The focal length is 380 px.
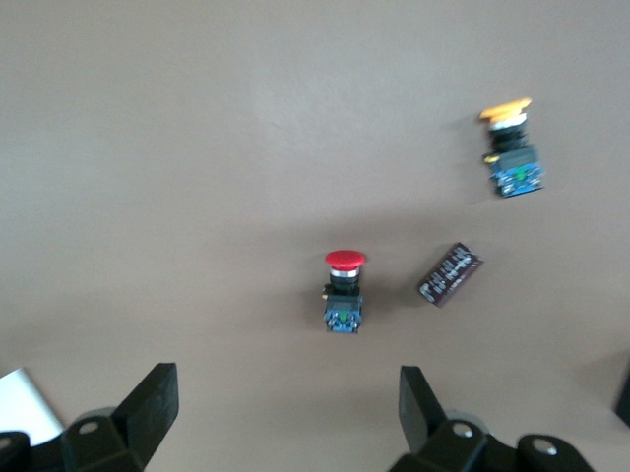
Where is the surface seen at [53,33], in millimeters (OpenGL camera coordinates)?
(-267, 206, -382)

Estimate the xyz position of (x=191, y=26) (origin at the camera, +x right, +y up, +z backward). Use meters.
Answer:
(-0.121, 0.204, -0.364)

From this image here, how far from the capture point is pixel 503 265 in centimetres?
37.5

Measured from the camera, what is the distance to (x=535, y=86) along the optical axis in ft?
1.111

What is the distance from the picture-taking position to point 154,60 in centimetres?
37.5

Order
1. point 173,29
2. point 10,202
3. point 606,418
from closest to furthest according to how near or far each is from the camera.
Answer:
1. point 173,29
2. point 606,418
3. point 10,202

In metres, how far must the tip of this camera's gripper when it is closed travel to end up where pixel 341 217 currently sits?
0.238

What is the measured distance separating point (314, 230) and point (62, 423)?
1.365ft

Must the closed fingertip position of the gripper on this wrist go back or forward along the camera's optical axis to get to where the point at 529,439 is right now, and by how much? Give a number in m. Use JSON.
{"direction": "back", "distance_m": 0.066}

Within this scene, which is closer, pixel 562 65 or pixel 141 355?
pixel 562 65

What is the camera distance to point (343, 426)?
43.5 cm

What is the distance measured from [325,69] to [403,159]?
0.113 metres

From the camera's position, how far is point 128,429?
0.113 m

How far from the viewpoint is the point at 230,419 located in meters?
0.451

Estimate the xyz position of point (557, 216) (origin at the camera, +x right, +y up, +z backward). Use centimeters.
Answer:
(22.8, 2.0, -35.9)

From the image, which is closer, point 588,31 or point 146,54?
point 588,31

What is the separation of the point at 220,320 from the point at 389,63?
0.317 meters

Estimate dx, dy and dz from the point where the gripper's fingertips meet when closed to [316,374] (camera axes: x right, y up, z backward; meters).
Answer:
(0.010, -0.093, -0.261)

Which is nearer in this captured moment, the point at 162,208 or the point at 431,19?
the point at 431,19

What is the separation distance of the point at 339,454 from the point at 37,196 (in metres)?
0.453

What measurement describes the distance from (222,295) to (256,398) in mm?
130

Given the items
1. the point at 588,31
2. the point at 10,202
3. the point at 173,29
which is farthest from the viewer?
the point at 10,202

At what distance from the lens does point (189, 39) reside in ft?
1.204

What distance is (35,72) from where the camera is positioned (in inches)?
15.44

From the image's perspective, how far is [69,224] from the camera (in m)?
0.424

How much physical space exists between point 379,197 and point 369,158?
0.127 ft

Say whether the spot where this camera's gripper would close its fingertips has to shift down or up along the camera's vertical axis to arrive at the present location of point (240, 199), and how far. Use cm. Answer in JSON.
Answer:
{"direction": "up", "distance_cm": 9.9}
